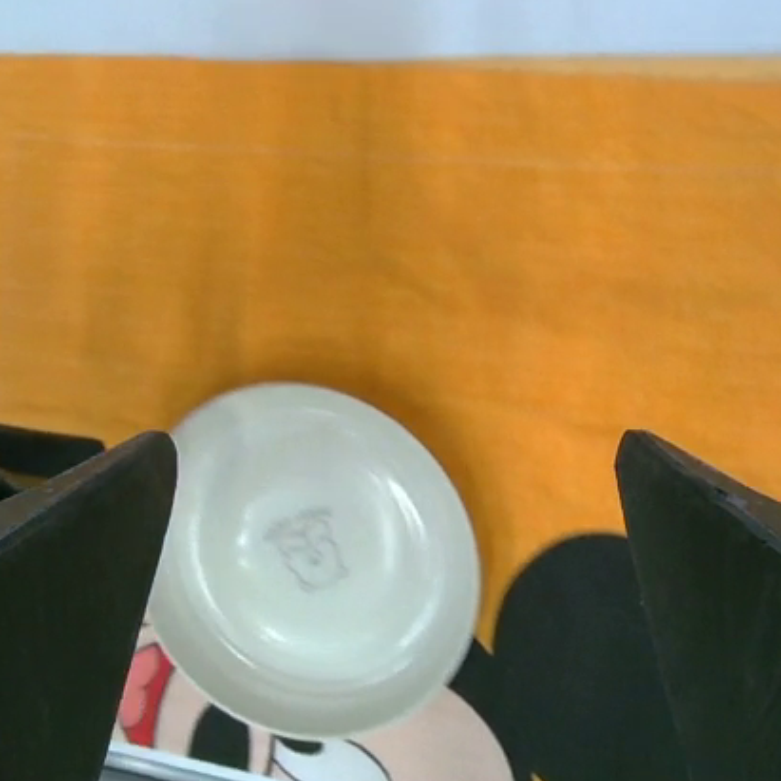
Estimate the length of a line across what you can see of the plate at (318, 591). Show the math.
True span ≈ 19.7 cm
Opposite edges: (296, 738), (343, 393)
Span in pixels = √((343 − 296)² + (738 − 393)²) = 348 px
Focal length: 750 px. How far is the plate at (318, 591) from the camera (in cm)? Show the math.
Depth = focal length × true span ÷ span in pixels = 750 × 19.7 ÷ 348 = 42.5 cm
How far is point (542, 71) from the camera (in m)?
0.377
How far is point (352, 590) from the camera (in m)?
0.417
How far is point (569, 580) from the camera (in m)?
0.394
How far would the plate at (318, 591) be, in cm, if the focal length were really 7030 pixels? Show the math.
Depth = focal length × true span ÷ span in pixels = 7030 × 19.7 ÷ 348 = 398.0 cm
